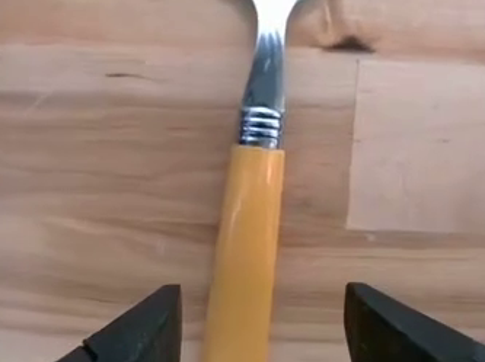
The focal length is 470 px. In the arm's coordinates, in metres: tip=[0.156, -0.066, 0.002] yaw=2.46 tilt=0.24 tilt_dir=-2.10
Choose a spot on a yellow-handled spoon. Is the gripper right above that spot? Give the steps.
Yellow-handled spoon: at (243, 250)
Spot straight below the gripper: (267, 286)
Error right in the picture ≈ -0.006 m
Error up in the picture ≈ 0.009 m
Picture right, in the arm's axes = (cos(yaw), sin(yaw)) = (cos(2.46), sin(2.46)) = (-0.777, 0.630)
Picture up, in the arm's axes = (-sin(yaw), cos(yaw)) = (-0.630, -0.777)
Move = error right * picture right + error up * picture up = -0.006 * (-0.777, 0.630) + 0.009 * (-0.630, -0.777) = (-0.001, -0.011) m
Target = tip + move = (0.156, -0.066) + (-0.001, -0.011) = (0.155, -0.077) m
Distance to move = sqrt((-0.001)^2 + (-0.011)^2) = 0.011 m
Lined up (within 0.02 m)? 0.011 < 0.02, so yes
